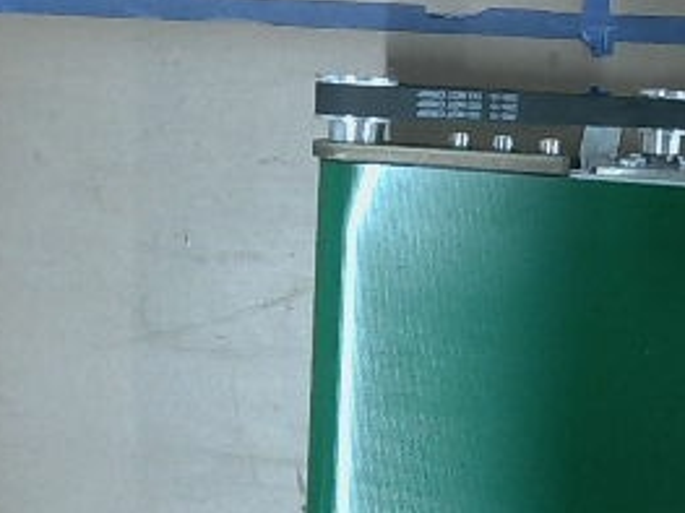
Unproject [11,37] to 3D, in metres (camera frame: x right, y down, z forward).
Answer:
(-0.122, -0.081, 0.467)

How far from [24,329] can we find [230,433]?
0.089 metres

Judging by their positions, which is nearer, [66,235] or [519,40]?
[519,40]

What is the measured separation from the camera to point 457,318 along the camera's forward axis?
0.381 m

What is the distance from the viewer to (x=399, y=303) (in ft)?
1.257

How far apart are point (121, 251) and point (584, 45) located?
7.53 inches

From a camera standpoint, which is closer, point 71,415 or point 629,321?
point 629,321

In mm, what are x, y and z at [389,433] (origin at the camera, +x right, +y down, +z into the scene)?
(15, 57, 390)

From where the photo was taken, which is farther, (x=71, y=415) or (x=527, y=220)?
(x=71, y=415)

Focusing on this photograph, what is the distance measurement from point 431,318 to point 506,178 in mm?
51

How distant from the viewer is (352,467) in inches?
15.50

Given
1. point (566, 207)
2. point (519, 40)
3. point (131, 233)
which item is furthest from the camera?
point (131, 233)

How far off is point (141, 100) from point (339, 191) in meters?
0.116

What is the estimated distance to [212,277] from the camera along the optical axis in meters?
0.469

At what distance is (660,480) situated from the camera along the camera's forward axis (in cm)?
37.7

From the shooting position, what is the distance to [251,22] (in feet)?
1.477

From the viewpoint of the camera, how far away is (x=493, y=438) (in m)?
0.384

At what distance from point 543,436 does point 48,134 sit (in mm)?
221

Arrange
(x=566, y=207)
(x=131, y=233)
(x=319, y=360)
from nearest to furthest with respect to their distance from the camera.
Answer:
1. (x=566, y=207)
2. (x=319, y=360)
3. (x=131, y=233)

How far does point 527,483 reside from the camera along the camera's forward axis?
15.13 inches

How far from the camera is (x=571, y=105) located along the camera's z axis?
0.384 meters

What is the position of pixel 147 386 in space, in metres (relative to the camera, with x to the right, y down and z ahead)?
(-0.075, 0.050, 0.480)

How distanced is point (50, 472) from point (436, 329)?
0.192 m
